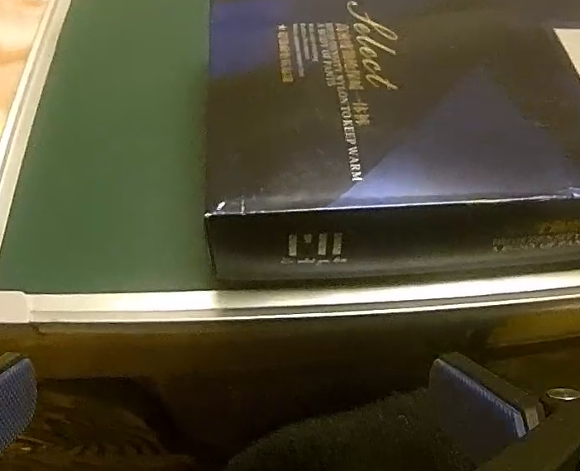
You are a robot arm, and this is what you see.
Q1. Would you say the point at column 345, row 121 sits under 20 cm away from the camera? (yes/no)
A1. No

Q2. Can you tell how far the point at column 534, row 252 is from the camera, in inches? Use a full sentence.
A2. In camera coordinates, the point at column 534, row 252 has a depth of 11.0 in.

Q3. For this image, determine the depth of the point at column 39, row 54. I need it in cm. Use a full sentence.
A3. The camera is separated from the point at column 39, row 54 by 38.9 cm.

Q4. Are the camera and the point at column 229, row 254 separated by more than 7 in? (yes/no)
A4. Yes

